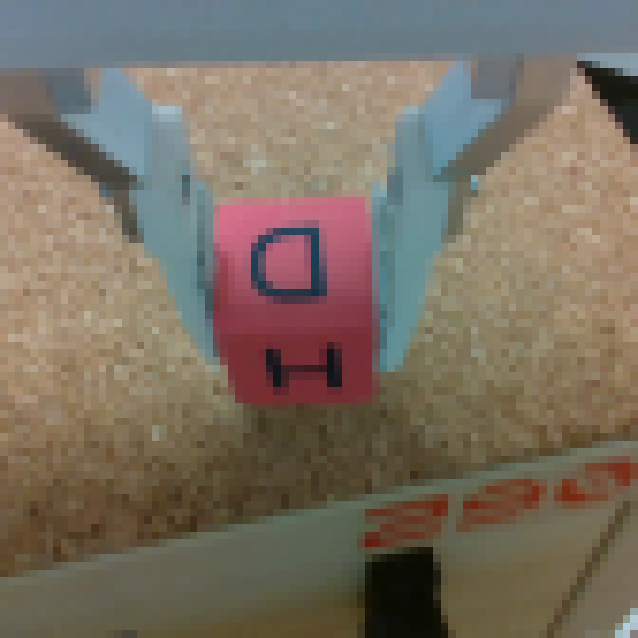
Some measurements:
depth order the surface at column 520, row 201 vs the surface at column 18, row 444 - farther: The surface at column 520, row 201.
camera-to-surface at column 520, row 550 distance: 10 inches.
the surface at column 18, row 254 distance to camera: 10 inches.
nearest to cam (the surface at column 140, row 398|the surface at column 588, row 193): The surface at column 140, row 398.
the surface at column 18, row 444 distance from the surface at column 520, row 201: 7 inches.
